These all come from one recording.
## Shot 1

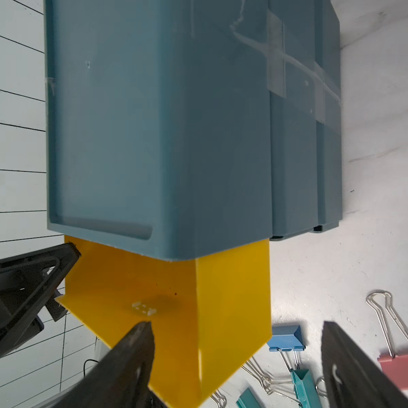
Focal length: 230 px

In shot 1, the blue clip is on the right.
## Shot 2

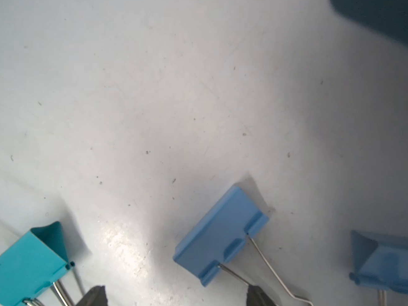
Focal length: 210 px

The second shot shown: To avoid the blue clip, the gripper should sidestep right.
